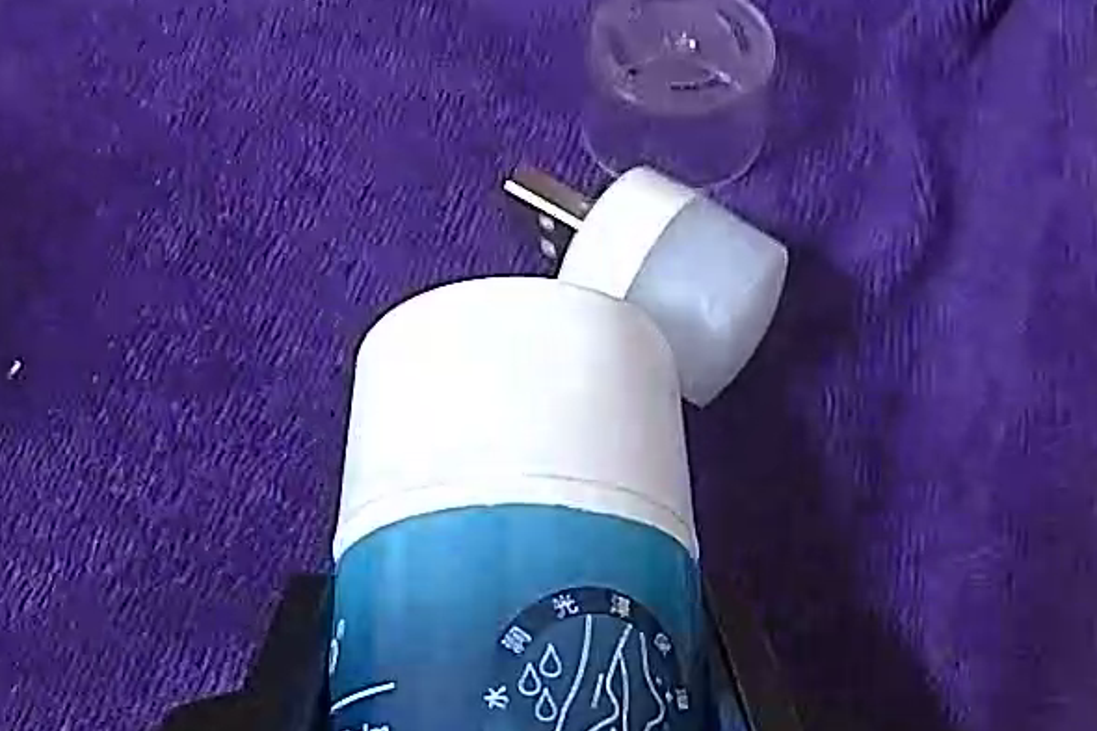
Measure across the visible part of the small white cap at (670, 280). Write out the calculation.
Real span ≈ 2.5 cm
Endpoints: (584, 223), (761, 341)
Span in the image = sqrt((761 - 584)^2 + (341 - 223)^2) = 213 px
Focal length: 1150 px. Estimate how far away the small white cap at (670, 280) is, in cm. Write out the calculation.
Distance from the camera = focal length * real span / span in the image = 1150 * 2.5 / 213 = 13.5 cm
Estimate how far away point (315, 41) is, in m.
0.178
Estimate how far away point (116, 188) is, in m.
0.166
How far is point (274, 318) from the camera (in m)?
0.153
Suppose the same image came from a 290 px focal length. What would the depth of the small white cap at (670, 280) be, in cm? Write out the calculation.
Distance from the camera = focal length * real span / span in the image = 290 * 2.5 / 213 = 3.4 cm
